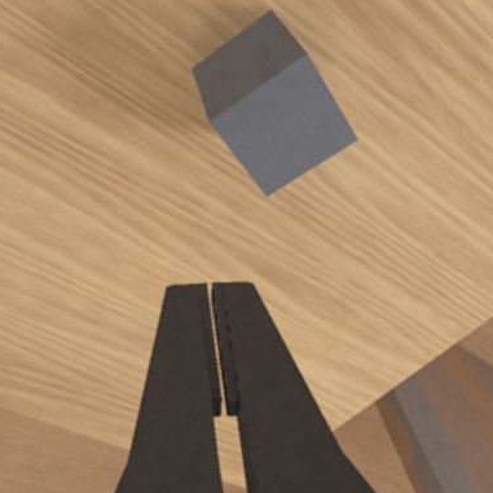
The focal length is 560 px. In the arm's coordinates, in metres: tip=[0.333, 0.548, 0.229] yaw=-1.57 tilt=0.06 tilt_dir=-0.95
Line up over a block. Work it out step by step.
Block: pixel (271, 104)
Where the gripper would land: (160, 51)
Gap right in the image ~ 0.037 m
Gap up in the image ~ -0.003 m
Image right, in the arm's axes = (cos(yaw), sin(yaw)) = (cos(-1.57), sin(-1.57)) = (0.001, -1.000)
Image up, in the arm's axes = (-sin(yaw), cos(yaw)) = (1.000, 0.001)
Move = gap right * image right + gap up * image up = 0.037 * (0.001, -1.000) + (-0.003) * (1.000, 0.001) = (-0.003, -0.037) m
Goal = tip + move = (0.333, 0.548) + (-0.003, -0.037) = (0.330, 0.511) m
Length of the move = sqrt((-0.003)**2 + (-0.037)**2) = 0.037 m
Lined up already (within 0.02 m)? 0.037 >= 0.02, so no
